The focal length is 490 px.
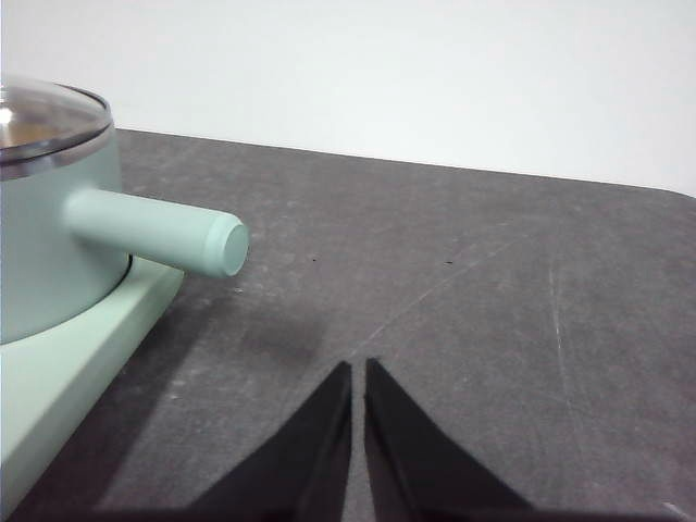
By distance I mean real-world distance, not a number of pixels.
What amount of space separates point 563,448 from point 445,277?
0.185 meters

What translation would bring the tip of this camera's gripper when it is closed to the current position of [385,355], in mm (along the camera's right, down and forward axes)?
(19, 37, 216)

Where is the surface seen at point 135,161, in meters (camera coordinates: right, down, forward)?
(-0.277, -0.123, 0.617)

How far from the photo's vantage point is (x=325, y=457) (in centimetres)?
8.0

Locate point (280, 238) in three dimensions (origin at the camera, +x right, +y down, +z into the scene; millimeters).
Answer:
(-74, -20, 475)

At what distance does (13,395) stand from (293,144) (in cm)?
57.0

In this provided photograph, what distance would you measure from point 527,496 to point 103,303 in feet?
0.807

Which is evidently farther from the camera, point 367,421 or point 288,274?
point 288,274

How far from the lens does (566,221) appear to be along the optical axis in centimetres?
57.8

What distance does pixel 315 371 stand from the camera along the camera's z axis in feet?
1.045

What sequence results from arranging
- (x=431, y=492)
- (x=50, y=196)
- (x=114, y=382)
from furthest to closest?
(x=114, y=382) > (x=50, y=196) > (x=431, y=492)

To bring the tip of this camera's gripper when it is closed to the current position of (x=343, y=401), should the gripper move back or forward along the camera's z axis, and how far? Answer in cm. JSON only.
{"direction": "back", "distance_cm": 2.5}

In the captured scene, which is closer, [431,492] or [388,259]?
[431,492]

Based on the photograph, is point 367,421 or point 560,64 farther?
point 560,64

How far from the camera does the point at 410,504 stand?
68mm

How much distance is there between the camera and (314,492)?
0.074m

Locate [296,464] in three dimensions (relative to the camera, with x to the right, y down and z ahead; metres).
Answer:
(-0.009, 0.032, 0.076)

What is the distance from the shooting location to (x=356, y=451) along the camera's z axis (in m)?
0.268

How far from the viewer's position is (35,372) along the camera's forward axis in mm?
221

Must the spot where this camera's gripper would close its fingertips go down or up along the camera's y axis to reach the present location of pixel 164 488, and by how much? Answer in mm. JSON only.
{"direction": "down", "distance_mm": 81}

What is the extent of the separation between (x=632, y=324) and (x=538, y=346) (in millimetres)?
97

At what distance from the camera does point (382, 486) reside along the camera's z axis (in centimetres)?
9.5

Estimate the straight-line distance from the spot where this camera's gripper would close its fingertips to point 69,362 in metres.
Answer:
0.171

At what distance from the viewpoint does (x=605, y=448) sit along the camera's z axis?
285mm

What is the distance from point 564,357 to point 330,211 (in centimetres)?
28.6

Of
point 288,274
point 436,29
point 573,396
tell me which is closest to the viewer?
point 573,396

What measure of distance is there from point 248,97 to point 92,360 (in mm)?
542
